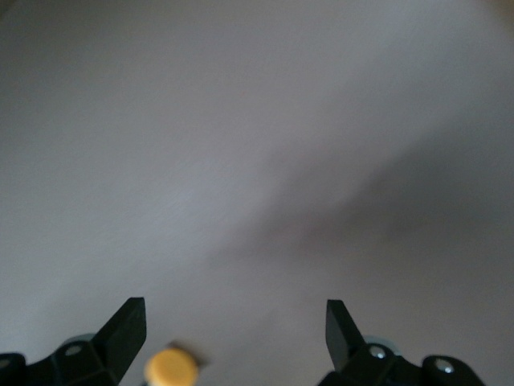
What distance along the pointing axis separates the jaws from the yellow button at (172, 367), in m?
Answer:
approximately 0.075m
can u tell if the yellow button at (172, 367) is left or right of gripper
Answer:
left
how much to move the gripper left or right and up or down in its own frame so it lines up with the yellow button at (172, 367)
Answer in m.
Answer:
0.058m to the left, then 0.089m down
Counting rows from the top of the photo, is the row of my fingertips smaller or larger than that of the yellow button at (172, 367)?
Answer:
smaller
